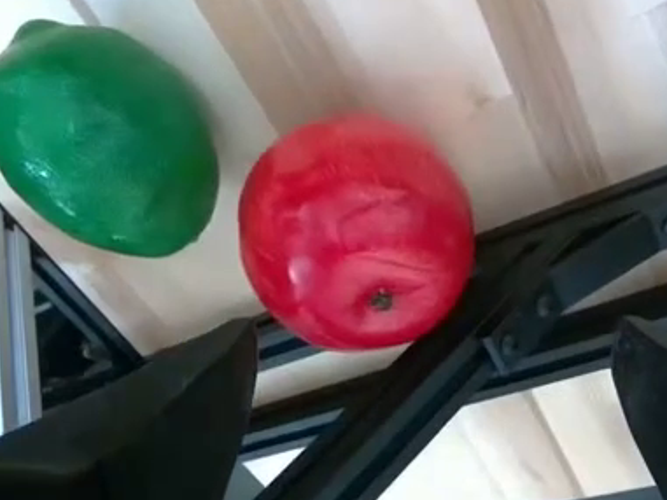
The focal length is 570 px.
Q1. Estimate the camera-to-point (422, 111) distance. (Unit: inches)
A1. ~8.4 in.

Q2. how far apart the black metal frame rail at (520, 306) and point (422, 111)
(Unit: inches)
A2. ~3.2 in.

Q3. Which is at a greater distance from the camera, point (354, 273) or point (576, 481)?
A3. Point (576, 481).

